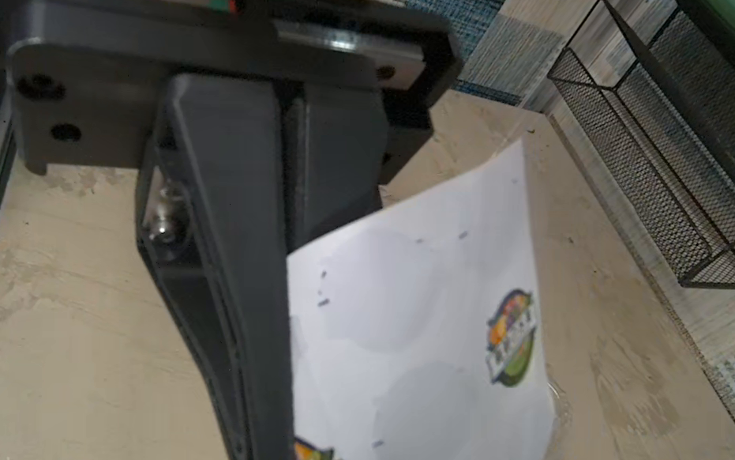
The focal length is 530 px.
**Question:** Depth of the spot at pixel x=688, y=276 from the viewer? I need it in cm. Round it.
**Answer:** 56 cm.

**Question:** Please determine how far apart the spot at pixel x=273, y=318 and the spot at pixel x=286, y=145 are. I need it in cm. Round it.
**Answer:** 4 cm.

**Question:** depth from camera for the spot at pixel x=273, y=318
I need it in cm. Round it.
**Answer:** 10 cm.

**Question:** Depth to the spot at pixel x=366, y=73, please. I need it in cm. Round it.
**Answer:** 12 cm.

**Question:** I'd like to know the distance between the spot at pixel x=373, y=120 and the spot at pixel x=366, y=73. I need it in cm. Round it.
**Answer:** 1 cm.

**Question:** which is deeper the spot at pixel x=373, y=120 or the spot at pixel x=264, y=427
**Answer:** The spot at pixel x=373, y=120.

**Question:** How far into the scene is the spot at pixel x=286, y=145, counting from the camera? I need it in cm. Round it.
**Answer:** 11 cm.

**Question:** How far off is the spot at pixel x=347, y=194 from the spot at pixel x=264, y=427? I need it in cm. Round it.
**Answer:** 5 cm.

